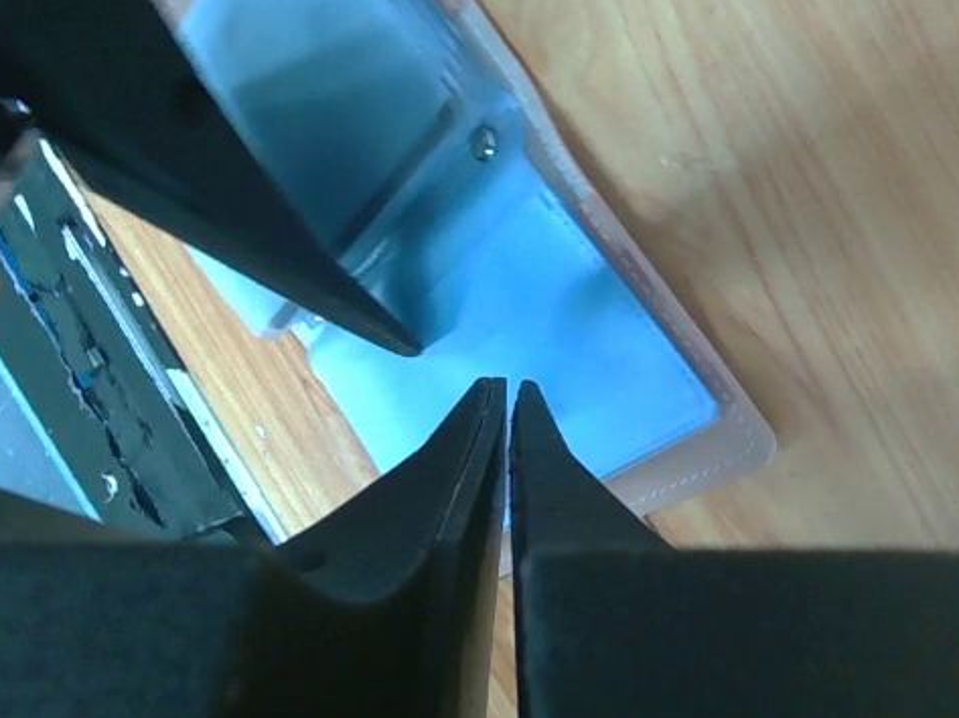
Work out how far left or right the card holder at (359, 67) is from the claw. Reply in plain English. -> Around 2.9 centimeters left.
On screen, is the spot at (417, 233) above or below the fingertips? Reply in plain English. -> In the 2D image, the spot at (417, 233) is above the fingertips.
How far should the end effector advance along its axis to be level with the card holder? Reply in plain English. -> 5.7 centimeters or so.
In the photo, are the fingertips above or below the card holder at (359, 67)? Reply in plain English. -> In the photo, the fingertips are below the card holder at (359, 67).
